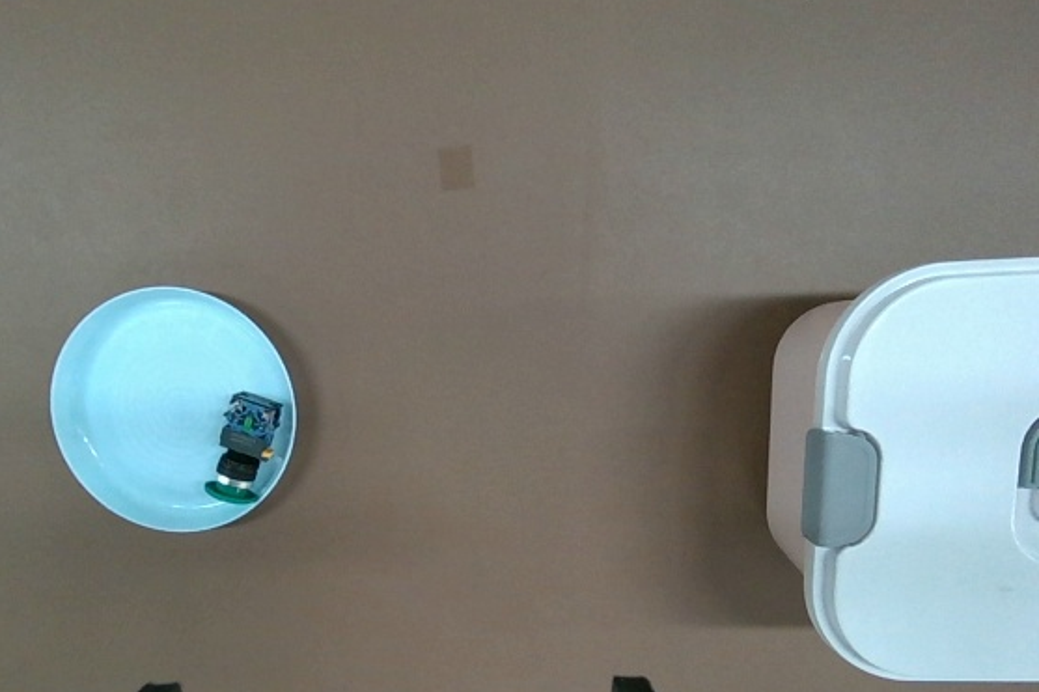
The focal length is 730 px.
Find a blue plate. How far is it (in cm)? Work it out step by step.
Location: (125, 415)
Edge pixels: (51, 410), (297, 410)
Span in the image = 297 - 51 = 246 px
Real span ≈ 18.7 cm
Distance from the camera = focal length × real span / span in the image = 730 × 18.7 / 246 = 55.5 cm
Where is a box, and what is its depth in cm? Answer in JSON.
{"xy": [946, 489], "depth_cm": 39.0}
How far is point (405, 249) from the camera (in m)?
0.526
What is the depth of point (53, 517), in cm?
57.4
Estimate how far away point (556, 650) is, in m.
0.577
